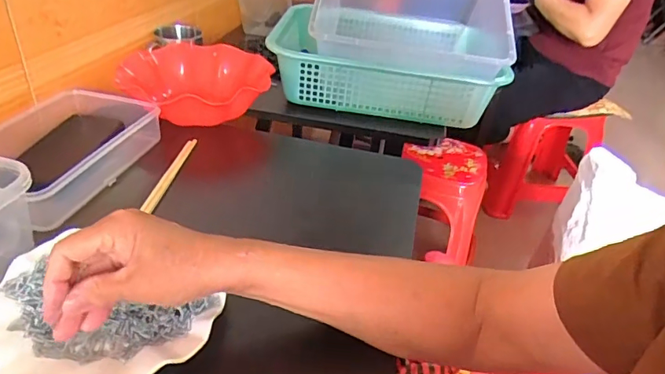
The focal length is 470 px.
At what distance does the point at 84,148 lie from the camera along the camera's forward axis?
2.193 ft

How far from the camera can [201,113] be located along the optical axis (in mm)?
667

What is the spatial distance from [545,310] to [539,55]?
1319mm

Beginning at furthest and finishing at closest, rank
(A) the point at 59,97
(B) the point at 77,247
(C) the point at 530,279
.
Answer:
(A) the point at 59,97 > (C) the point at 530,279 > (B) the point at 77,247

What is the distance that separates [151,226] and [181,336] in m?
0.097

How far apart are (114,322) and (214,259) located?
0.122 meters

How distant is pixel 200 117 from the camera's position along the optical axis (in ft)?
2.212

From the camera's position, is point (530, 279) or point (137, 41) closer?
point (530, 279)

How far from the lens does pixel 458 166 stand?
130.7 cm

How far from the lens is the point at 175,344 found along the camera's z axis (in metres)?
0.366

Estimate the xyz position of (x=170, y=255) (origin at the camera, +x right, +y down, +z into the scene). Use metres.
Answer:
(-0.112, 0.047, 0.327)

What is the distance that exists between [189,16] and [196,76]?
13.47 inches

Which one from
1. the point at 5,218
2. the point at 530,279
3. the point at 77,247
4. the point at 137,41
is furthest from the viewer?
the point at 137,41

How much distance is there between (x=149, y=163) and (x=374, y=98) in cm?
34.7

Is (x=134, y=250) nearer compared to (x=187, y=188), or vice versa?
(x=134, y=250)

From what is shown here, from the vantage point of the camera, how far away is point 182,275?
1.077ft

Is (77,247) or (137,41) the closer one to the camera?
(77,247)

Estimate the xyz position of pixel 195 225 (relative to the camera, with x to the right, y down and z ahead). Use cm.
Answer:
(-19.6, 5.4, 67.6)

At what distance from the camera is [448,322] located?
0.364 meters

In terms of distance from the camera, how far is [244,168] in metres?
0.683

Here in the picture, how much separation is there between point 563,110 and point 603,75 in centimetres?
16.2

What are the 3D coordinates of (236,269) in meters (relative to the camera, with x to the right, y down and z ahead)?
(-0.068, 0.059, 0.339)

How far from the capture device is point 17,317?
0.379 m
